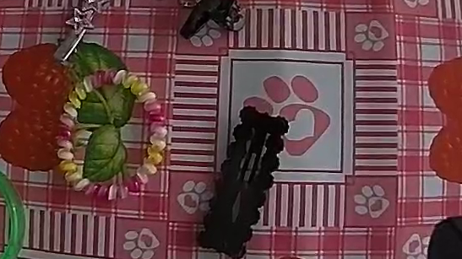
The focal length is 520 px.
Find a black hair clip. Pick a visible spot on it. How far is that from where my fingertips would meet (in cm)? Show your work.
Where the fingertips would meet: at (211, 218), depth ≈ 12.9 cm
Black hair clip: at (251, 164), depth ≈ 27.5 cm
Forward = object depth − fingertip depth = 27.5 − 12.9 = 14.6 cm
Right of the fingertips ≈ 2.2 cm
Down from the fingertips ≈ 1.1 cm
Straight-line distance = √(forward² + right² + down²) = √(14.6² + 2.2² + 1.1²) = 14.8 cm
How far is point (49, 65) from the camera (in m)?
0.301
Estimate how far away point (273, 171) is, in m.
0.280
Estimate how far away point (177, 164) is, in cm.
28.6
